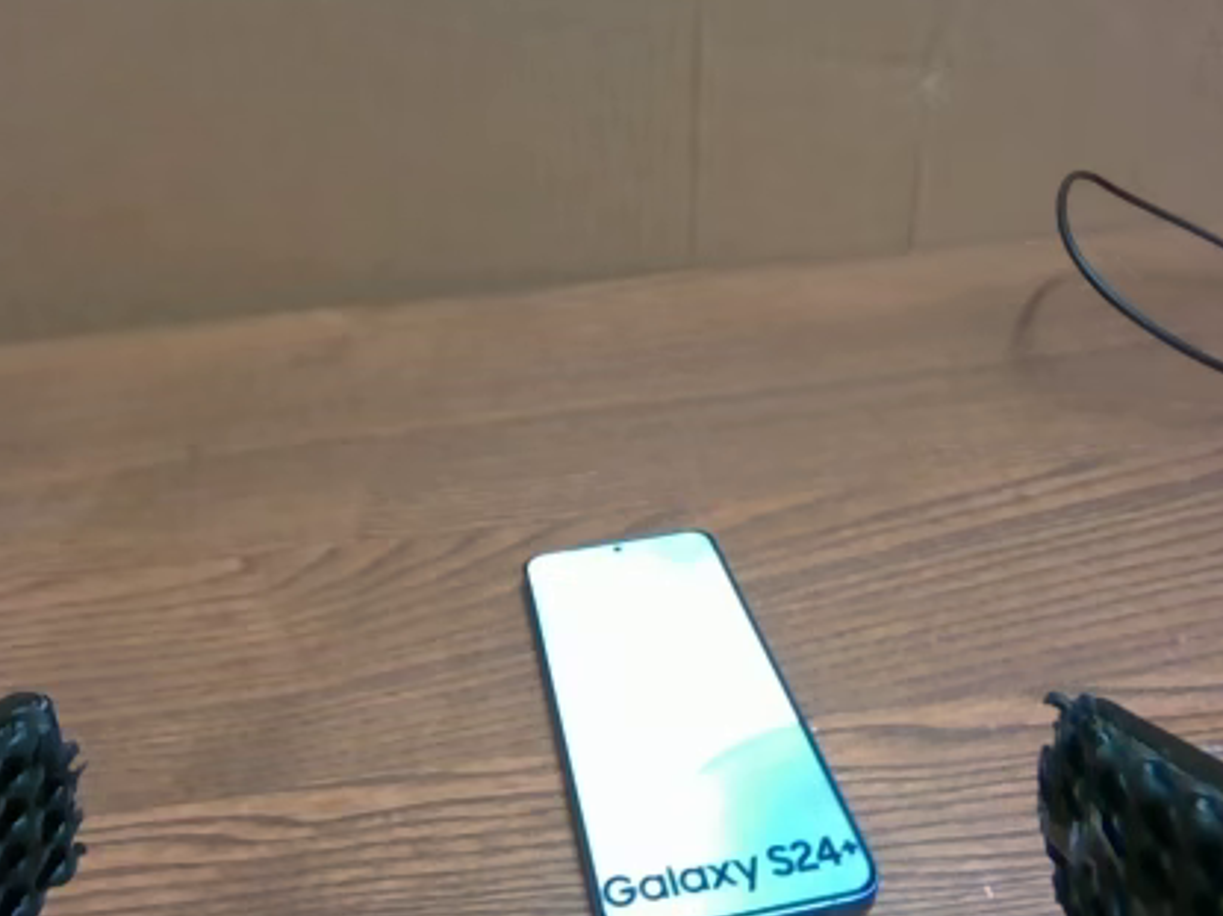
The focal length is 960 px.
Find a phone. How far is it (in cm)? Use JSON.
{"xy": [717, 832], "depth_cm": 26.4}
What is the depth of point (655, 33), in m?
0.558
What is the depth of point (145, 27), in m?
0.534
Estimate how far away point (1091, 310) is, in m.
0.533
